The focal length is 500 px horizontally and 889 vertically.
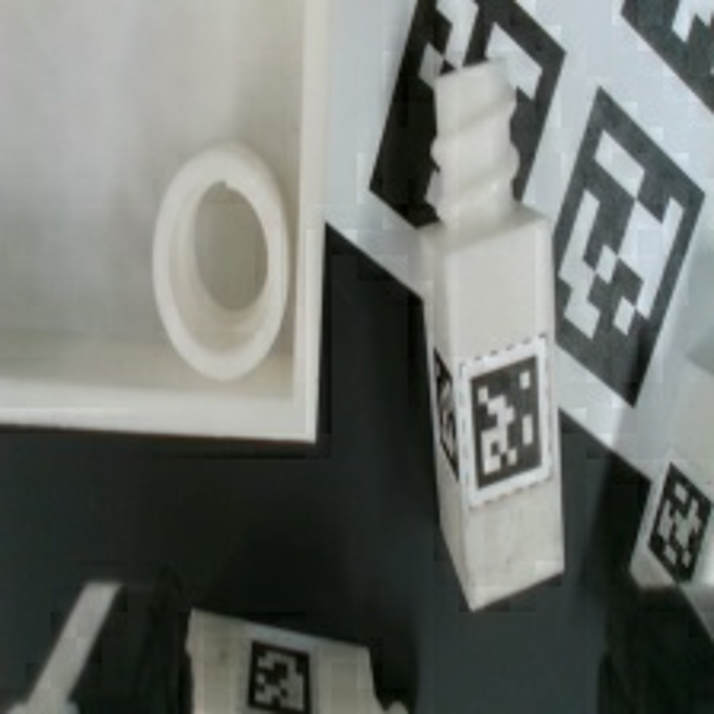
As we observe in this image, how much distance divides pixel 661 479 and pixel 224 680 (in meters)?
0.16

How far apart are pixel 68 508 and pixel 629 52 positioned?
198mm

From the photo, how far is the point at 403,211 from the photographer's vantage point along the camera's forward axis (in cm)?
16.1

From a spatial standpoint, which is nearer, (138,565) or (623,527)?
(138,565)

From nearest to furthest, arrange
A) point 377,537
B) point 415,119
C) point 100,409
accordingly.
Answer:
point 100,409 < point 415,119 < point 377,537

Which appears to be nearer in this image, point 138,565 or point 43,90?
point 43,90

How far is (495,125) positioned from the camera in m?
0.14

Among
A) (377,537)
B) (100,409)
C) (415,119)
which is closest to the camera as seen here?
(100,409)

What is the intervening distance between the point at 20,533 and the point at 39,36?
0.09m

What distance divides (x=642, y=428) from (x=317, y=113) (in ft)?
0.46

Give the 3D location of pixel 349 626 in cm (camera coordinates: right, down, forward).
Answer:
(-0.5, 5.6, 18.1)

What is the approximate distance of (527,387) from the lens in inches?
5.67

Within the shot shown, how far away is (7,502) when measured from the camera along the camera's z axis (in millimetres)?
157

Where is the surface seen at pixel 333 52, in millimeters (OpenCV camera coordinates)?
(-9, -50, 151)

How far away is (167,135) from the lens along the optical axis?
146 mm

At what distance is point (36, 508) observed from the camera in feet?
0.52

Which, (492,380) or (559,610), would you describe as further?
(559,610)

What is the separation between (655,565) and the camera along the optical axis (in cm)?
18.4

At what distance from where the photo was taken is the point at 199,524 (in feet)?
0.55

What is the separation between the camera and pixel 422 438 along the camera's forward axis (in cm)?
17.5

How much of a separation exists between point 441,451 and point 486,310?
39 millimetres

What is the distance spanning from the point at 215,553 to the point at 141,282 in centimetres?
5.6

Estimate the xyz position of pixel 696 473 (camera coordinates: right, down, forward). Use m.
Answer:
(0.115, 0.024, 0.173)
